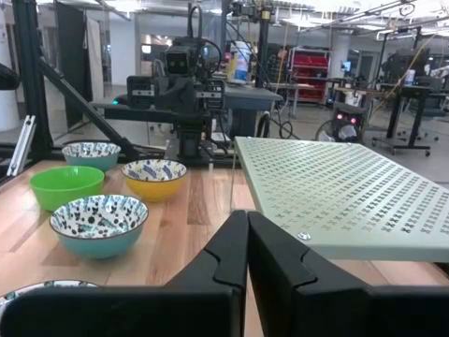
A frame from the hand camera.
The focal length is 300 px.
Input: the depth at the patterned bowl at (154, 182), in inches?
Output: 21.4in.
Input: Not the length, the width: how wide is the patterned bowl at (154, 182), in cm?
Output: 10.1cm.
